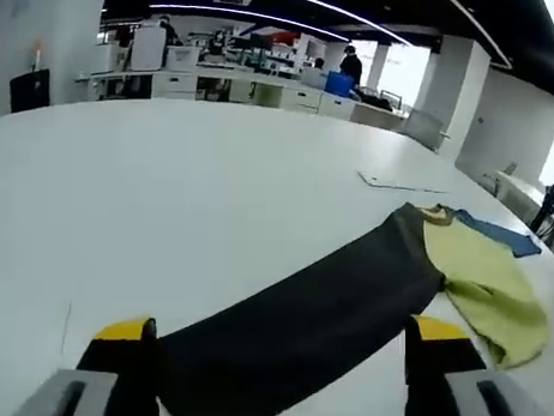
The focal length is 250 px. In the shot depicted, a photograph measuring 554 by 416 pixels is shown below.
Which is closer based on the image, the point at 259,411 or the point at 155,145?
the point at 259,411

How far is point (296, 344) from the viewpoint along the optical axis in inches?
6.92

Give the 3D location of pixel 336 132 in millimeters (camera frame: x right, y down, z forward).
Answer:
(198, -254, 805)

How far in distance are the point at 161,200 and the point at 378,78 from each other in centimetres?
682.0

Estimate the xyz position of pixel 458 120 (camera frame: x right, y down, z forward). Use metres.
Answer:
(3.189, -1.557, 3.403)

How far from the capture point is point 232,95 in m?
4.464

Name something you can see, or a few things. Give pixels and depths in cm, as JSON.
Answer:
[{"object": "dark grey sleeve", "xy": [302, 329], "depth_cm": 18.9}, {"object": "white table", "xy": [122, 209], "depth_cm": 26.6}]

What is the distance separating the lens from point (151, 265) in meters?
0.211

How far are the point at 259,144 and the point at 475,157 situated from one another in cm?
518.7

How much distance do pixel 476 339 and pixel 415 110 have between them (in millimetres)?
3194

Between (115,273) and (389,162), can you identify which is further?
(389,162)

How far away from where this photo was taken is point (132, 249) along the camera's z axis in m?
0.220

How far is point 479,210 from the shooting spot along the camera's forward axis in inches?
21.26

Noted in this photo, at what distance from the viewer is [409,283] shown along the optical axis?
0.248 m

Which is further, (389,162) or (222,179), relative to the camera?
(389,162)

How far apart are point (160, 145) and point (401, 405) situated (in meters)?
0.526

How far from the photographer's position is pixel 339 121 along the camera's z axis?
1011mm

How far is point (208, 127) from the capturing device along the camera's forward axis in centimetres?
57.9
